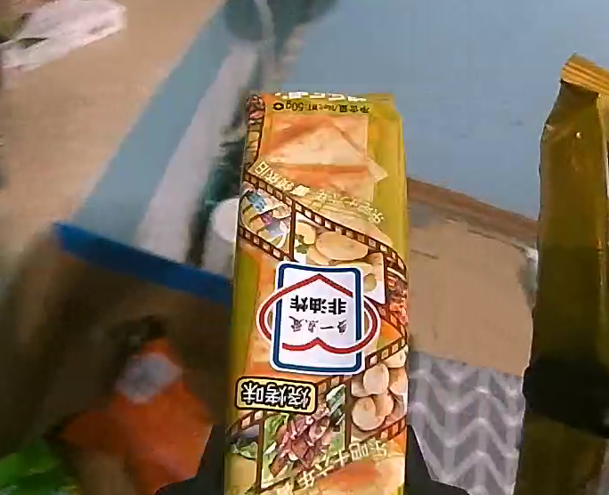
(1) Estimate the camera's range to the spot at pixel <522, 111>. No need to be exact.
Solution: 129 centimeters
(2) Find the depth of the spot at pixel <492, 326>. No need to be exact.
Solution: 135 centimeters
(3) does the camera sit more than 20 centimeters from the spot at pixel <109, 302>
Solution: yes
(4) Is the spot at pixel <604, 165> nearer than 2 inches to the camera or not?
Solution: no
